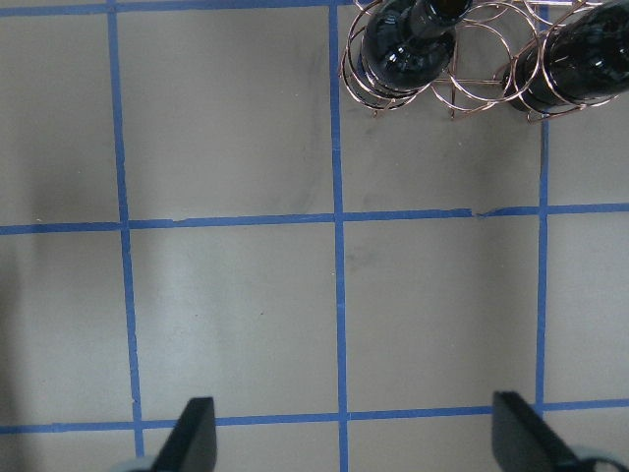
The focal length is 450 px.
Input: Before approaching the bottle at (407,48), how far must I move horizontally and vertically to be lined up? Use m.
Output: right by 0.053; up by 0.178
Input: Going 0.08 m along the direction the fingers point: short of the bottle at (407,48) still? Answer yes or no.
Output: Yes
